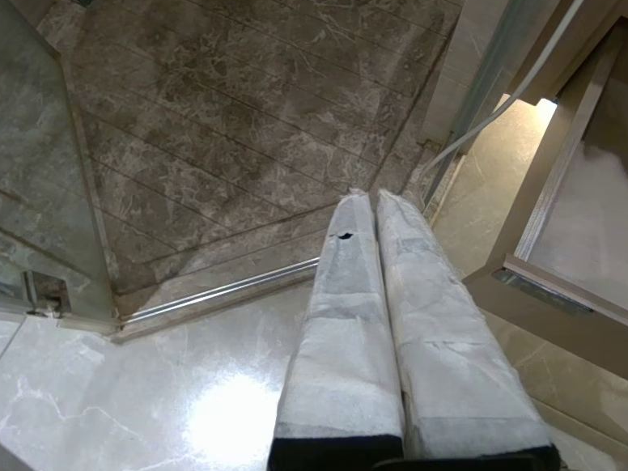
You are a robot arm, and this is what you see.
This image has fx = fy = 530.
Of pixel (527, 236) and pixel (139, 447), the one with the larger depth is pixel (139, 447).
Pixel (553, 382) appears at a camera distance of 93 centimeters.
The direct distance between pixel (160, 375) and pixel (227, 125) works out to 48 centimeters.
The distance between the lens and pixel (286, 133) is 102 centimeters.
